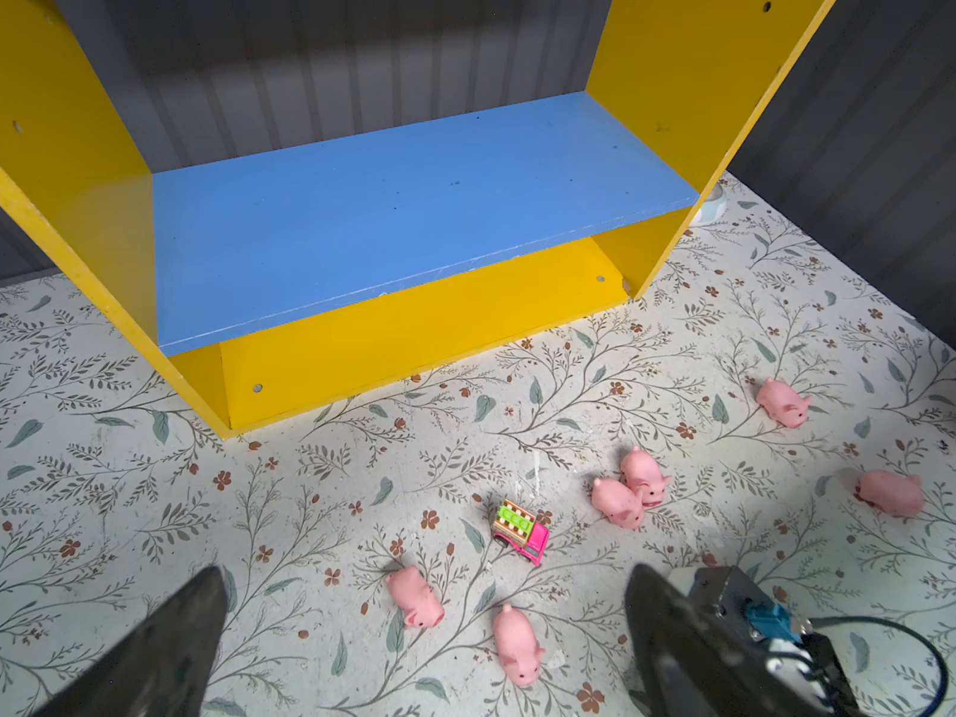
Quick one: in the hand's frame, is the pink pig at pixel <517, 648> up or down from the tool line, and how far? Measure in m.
0.222 metres down
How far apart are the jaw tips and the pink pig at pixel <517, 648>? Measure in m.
about 0.258 metres
